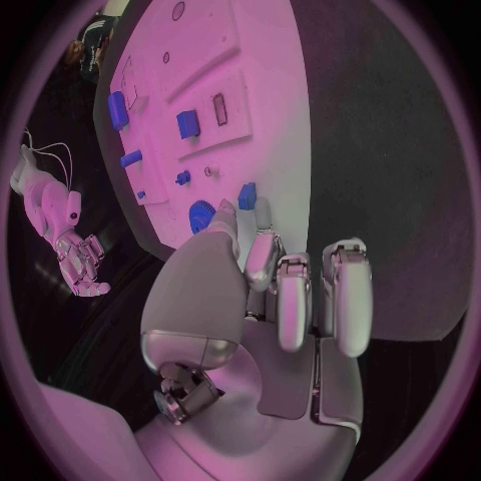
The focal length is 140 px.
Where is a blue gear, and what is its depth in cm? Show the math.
Pixel: (200, 212)
Edge pixels: (190, 225), (211, 204)
Apparent size = √((211 - 190)² + (225 - 204)²) = 30 px
Real size ≈ 4.4 cm
Distance = focal length × real size / apparent size = 140 × 4.4 / 30 = 20.5 cm
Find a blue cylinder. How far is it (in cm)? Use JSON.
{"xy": [132, 157], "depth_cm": 17.1}
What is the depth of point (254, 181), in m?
0.14
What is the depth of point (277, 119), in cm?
9.9
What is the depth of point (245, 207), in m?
0.13
